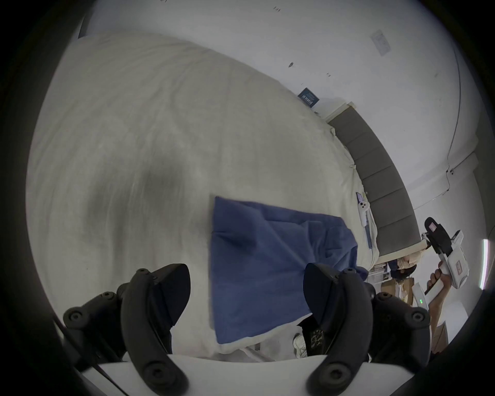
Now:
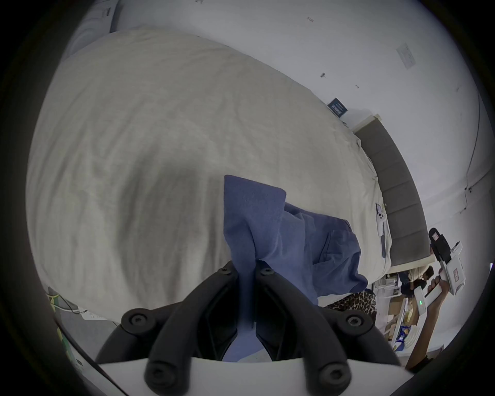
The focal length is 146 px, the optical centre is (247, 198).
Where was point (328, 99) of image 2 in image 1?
[298, 89]
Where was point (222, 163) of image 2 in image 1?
[139, 157]
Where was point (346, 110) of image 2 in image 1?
[317, 99]
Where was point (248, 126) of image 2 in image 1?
[184, 112]
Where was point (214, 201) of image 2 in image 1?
[123, 207]
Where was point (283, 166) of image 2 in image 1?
[228, 154]
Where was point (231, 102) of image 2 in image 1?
[168, 89]
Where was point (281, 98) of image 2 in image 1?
[237, 84]
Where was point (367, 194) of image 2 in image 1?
[346, 183]
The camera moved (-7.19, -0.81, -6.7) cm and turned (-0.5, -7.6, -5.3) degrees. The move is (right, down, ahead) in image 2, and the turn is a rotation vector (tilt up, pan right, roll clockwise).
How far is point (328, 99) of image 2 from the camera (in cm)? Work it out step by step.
Match in image 1: (298, 89)
Lens distortion: too large to triangulate
Estimated depth: about 88.6 cm
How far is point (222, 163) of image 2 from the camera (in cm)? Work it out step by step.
Match in image 1: (139, 157)
Lens distortion: too large to triangulate
Estimated depth: about 23.4 cm
